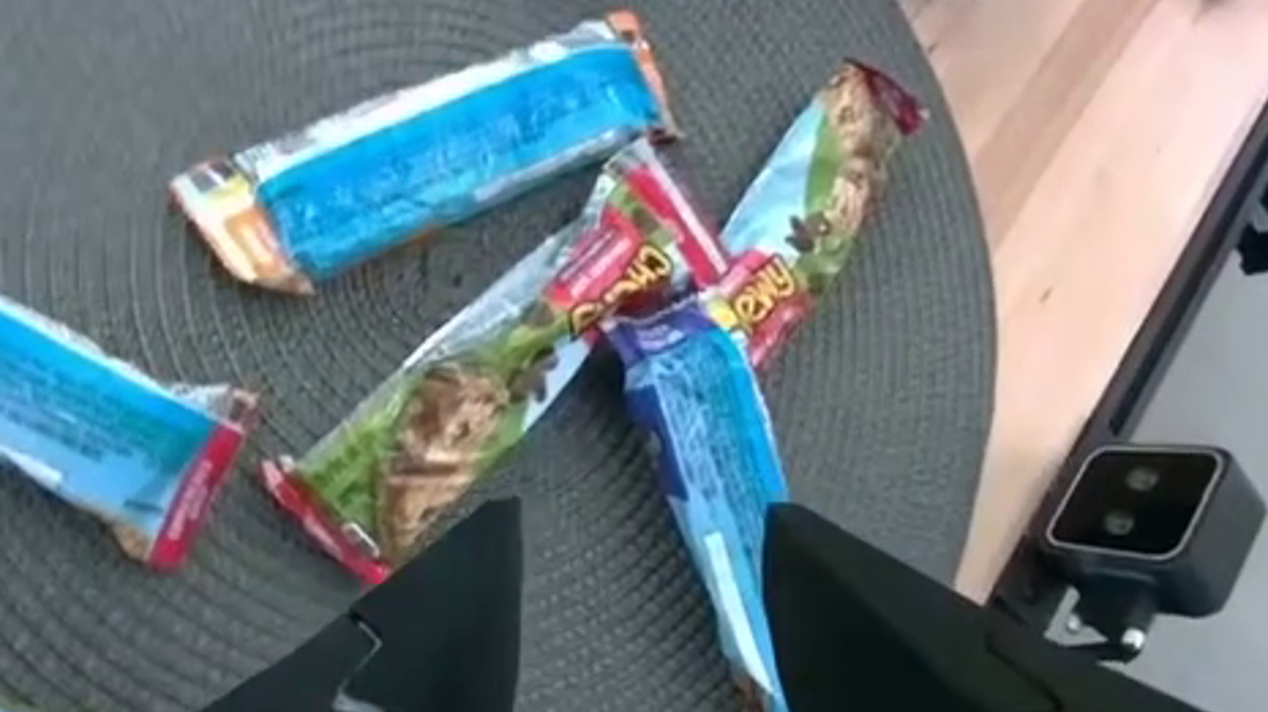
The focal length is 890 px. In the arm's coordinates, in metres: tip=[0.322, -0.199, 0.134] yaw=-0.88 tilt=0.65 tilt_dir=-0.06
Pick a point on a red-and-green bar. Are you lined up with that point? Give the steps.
Red-and-green bar: pixel (505, 361)
Where the gripper would land if lowered straight down: (398, 512)
Error right in the picture ≈ 0.024 m
Error up in the picture ≈ 0.036 m
Picture right, in the arm's axes = (cos(yaw), sin(yaw)) = (cos(-0.88), sin(-0.88)) = (0.637, -0.771)
Picture up, in the arm's axes = (-sin(yaw), cos(yaw)) = (0.771, 0.637)
Move = error right · picture right + error up · picture up = 0.024 · (0.637, -0.771) + 0.036 · (0.771, 0.637) = (0.043, 0.004) m
Goal = tip + move = (0.322, -0.199) + (0.043, 0.004) = (0.365, -0.195) m
Length of the move = √(0.043² + 0.004²) = 0.043 m
Lined up (within 0.02 m)? 0.043 ≥ 0.02, so no
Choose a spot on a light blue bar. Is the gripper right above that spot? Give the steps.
Light blue bar: pixel (707, 470)
Where the gripper would land if lowered straight down: (398, 512)
Error right in the picture ≈ 0.075 m
Error up in the picture ≈ 0.009 m
Picture right, in the arm's axes = (cos(yaw), sin(yaw)) = (cos(-0.88), sin(-0.88)) = (0.637, -0.771)
Picture up, in the arm's axes = (-sin(yaw), cos(yaw)) = (0.771, 0.637)
Move = error right · picture right + error up · picture up = 0.075 · (0.637, -0.771) + 0.009 · (0.771, 0.637) = (0.055, -0.052) m
Goal = tip + move = (0.322, -0.199) + (0.055, -0.052) = (0.377, -0.251) m
Length of the move = √(0.055² + (-0.052)²) = 0.076 m
Lined up (within 0.02 m)? 0.076 ≥ 0.02, so no
